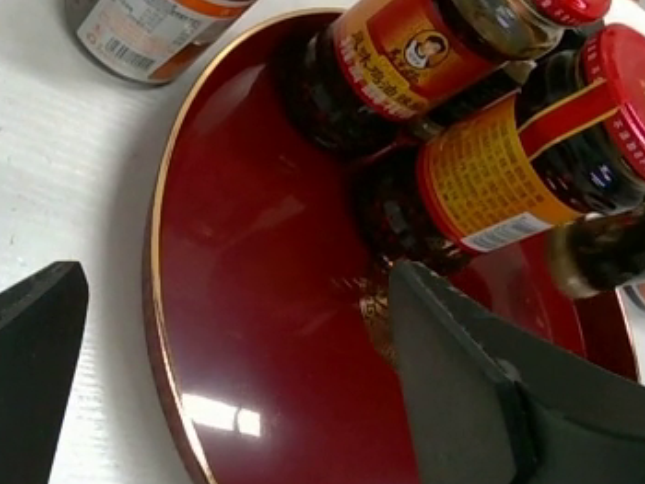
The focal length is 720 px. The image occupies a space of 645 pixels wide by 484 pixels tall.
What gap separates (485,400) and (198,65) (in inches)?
10.15

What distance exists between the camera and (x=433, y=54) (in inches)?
11.04

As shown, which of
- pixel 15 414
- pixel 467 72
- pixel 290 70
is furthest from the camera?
pixel 290 70

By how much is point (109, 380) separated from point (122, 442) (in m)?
0.021

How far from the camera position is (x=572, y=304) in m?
0.441

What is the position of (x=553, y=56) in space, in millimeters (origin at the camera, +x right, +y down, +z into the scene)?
(87, -71, 277)

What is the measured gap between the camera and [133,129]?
283 millimetres

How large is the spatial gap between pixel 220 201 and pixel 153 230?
55 millimetres

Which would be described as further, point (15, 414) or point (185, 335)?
point (185, 335)

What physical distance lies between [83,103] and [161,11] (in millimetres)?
51

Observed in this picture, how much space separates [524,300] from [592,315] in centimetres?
5.3

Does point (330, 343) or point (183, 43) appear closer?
point (183, 43)

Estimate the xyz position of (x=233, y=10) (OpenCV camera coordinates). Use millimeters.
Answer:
(-33, -84, 255)

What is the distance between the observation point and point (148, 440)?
0.809 ft

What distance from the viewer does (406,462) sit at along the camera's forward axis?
0.317 metres

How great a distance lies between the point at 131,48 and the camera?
0.875 ft

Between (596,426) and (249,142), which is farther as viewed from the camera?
(249,142)

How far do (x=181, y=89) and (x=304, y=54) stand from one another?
6.0 cm

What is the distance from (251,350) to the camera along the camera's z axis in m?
0.283

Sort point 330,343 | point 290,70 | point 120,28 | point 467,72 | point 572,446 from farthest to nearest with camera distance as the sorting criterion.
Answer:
point 290,70, point 330,343, point 467,72, point 120,28, point 572,446

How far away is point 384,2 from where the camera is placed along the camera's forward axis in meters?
0.288

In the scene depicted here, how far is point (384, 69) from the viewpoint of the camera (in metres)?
0.294

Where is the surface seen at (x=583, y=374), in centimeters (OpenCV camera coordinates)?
(3.1, 1.6, 9.0)
